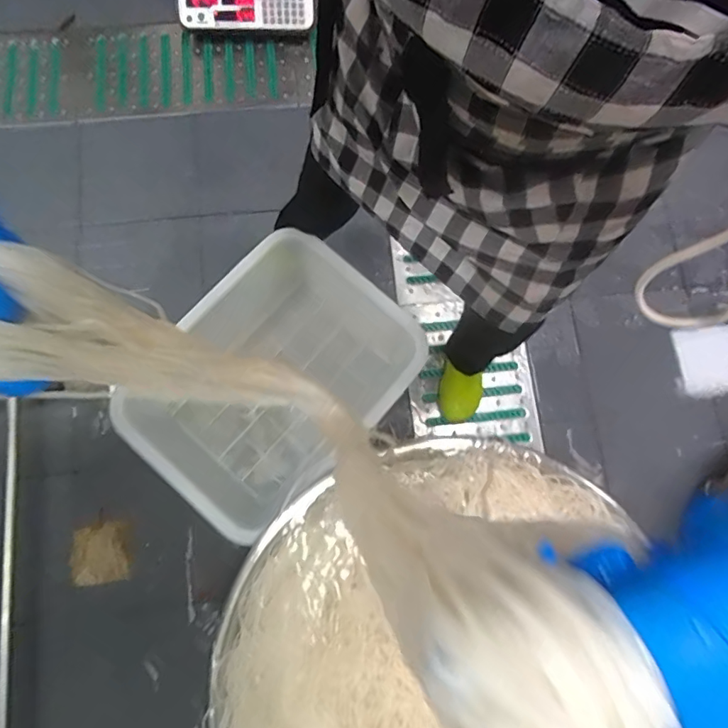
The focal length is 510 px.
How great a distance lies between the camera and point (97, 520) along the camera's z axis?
1.126m

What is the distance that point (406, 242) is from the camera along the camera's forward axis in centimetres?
73.3

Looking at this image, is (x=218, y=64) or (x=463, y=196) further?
(x=218, y=64)

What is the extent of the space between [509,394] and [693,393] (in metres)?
0.452

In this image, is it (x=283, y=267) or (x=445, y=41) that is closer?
(x=445, y=41)

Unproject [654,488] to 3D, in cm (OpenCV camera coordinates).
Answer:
(66.7, 28.6, 117.0)

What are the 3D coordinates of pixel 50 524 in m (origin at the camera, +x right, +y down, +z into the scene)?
(-0.694, 0.354, 1.130)

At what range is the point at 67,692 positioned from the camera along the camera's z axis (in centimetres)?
99.1

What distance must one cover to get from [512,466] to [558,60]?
813 mm

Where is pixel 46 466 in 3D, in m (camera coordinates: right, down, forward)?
(-0.715, 0.231, 1.148)

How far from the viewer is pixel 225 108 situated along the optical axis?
138.1 centimetres

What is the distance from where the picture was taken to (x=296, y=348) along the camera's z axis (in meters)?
1.222

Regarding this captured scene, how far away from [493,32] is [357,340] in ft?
3.153

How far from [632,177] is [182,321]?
32.51 inches

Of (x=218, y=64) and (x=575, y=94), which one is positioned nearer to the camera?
(x=575, y=94)

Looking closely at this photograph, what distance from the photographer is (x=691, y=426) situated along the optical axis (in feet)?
3.991

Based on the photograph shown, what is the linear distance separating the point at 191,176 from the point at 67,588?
1020mm

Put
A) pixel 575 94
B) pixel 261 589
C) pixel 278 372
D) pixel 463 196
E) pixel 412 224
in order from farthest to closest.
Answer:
pixel 261 589
pixel 412 224
pixel 463 196
pixel 278 372
pixel 575 94

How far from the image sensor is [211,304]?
1056 millimetres

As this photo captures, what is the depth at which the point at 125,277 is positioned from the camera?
4.177 ft

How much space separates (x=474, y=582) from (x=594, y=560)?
3.8cm

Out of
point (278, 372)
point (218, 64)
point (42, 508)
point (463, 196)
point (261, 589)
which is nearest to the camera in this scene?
point (278, 372)

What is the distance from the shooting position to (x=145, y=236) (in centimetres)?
130.3
